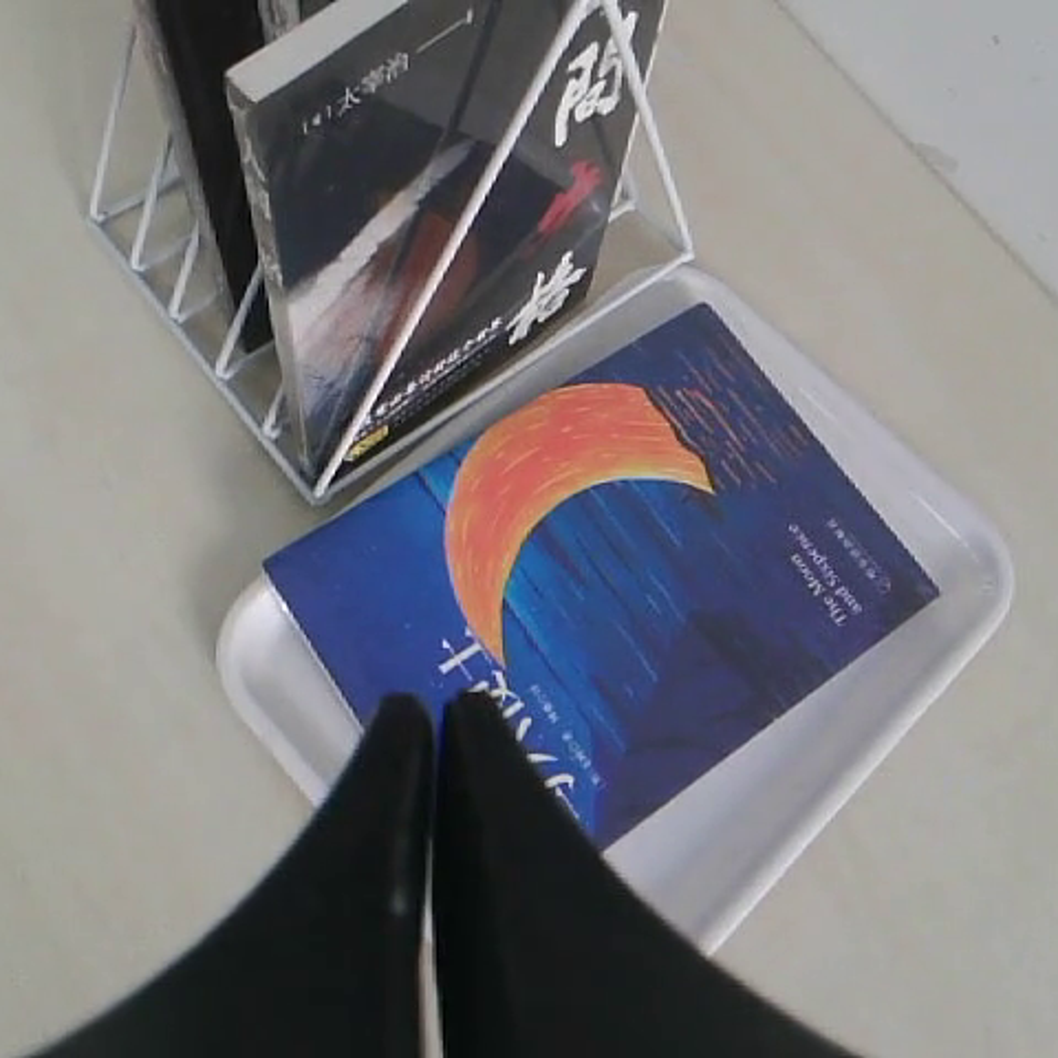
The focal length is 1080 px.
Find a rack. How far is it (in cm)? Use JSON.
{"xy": [353, 426], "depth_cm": 37.2}
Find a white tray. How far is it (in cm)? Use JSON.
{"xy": [902, 673], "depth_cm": 40.6}
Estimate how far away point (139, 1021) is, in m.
0.061
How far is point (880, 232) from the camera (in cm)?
48.6
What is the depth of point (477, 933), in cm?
7.8
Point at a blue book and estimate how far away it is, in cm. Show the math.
Position in the image: (613, 565)
Edges: (481, 434), (725, 755)
Apparent size = √((725 - 481)² + (755 - 434)²) = 403 px
True size ≈ 14.4 cm
Distance from the camera = focal length · true size / apparent size = 1080 · 14.4 / 403 = 38.6 cm
